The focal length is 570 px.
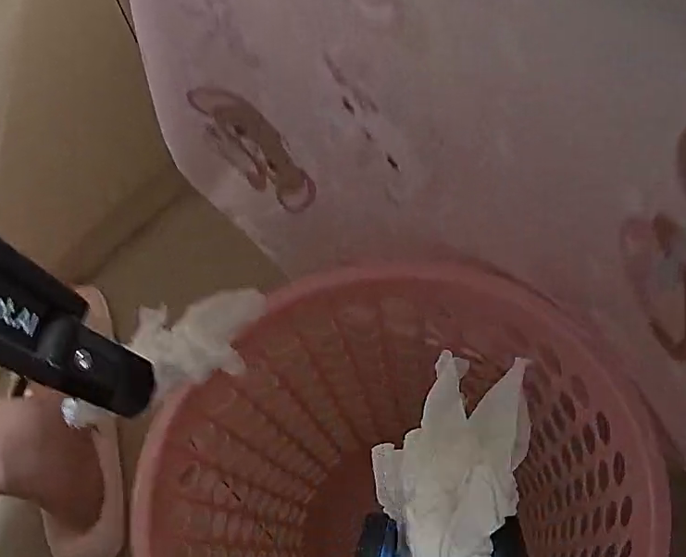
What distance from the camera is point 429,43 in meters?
0.127

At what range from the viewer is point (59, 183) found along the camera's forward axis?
1.576 ft

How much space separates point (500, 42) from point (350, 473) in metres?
0.385

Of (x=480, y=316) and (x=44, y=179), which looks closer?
(x=480, y=316)

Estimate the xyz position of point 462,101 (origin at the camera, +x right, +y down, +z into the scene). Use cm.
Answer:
(2.9, -4.7, 14.0)

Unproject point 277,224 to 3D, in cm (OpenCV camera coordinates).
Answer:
(-4.1, -3.4, 35.4)

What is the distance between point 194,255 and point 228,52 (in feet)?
1.130

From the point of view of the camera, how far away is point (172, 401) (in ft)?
0.851

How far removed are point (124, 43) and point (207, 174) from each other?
199 millimetres

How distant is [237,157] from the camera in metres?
0.323

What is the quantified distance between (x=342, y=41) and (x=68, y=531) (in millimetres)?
452

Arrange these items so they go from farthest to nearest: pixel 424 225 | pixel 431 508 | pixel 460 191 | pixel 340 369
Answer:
pixel 340 369 → pixel 424 225 → pixel 460 191 → pixel 431 508

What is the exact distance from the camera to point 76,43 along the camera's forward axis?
0.401 m

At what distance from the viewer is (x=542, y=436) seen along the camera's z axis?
316mm

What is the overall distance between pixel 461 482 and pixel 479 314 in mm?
175

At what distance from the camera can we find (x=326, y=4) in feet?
0.515

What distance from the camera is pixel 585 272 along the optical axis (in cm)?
15.5

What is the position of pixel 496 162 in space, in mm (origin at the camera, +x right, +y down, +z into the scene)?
(41, -33, 152)

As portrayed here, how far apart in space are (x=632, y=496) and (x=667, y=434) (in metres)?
0.034

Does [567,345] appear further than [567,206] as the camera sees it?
Yes

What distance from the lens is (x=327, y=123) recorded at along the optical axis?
258 millimetres

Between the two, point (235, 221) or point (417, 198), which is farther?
point (235, 221)

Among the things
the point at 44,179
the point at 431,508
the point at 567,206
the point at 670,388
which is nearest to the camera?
the point at 431,508
